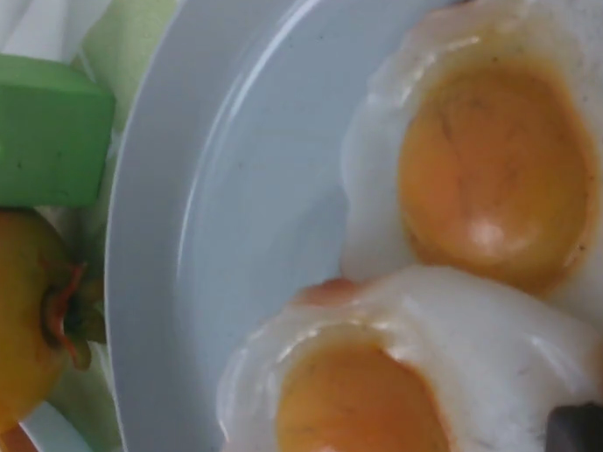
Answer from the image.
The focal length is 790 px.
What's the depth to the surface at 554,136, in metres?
Close to 0.124m.
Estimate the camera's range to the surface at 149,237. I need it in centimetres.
It's roughly 20.3cm from the lens.
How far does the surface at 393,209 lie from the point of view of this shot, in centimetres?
Approximately 15.0cm.
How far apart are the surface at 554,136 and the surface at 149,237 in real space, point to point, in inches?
Around 4.4in.
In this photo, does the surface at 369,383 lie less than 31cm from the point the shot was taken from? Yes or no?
Yes.
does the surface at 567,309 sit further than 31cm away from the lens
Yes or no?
No.
